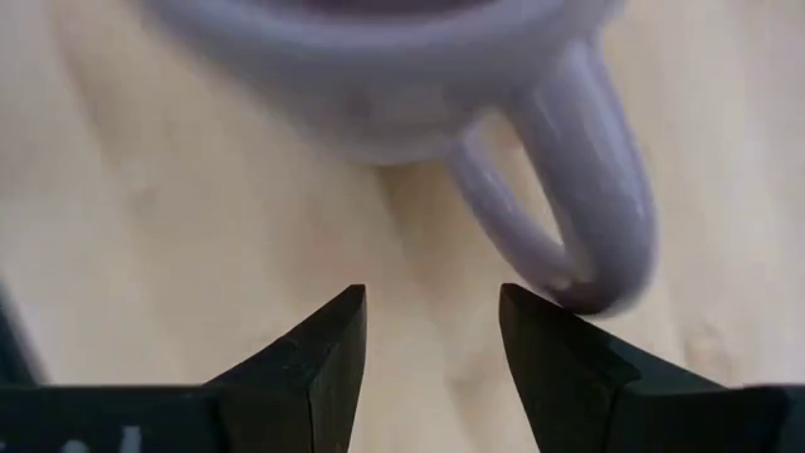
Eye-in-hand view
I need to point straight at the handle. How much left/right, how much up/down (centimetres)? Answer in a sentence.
The end effector points straight at the handle after shifting 3.0 cm to the right and 3.5 cm up.

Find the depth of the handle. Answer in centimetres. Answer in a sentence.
Looking through the camera, the handle is about 7.7 cm away.

